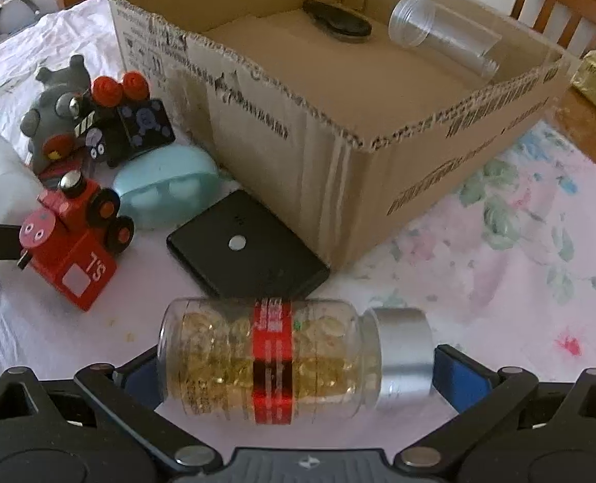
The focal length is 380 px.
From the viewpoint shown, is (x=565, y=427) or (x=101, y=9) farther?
(x=101, y=9)

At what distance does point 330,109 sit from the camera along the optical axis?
228 mm

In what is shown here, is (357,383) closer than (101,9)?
Yes

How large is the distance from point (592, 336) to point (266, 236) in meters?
0.188

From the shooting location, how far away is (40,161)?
0.189 meters

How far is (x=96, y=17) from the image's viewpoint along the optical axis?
0.355 m

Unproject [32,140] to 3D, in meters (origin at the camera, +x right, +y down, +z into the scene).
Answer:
(-0.158, -0.061, 0.182)

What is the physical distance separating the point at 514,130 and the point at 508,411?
0.212m

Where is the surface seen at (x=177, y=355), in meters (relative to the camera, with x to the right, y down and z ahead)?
(-0.036, 0.034, 0.107)

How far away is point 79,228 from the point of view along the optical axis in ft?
0.462

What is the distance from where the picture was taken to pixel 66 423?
0.057m

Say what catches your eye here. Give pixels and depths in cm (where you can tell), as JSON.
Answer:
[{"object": "clear jar", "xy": [445, 35]}, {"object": "black slab", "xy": [247, 245], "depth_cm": 17.7}, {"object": "light blue case", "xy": [167, 191], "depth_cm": 18.0}]

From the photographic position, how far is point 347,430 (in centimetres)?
13.8

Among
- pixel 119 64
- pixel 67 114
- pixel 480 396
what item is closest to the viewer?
pixel 480 396

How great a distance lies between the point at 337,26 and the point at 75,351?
0.997 feet

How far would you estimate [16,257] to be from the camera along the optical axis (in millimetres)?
150

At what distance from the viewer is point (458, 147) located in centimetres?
16.2

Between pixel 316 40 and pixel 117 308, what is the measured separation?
25.9 centimetres
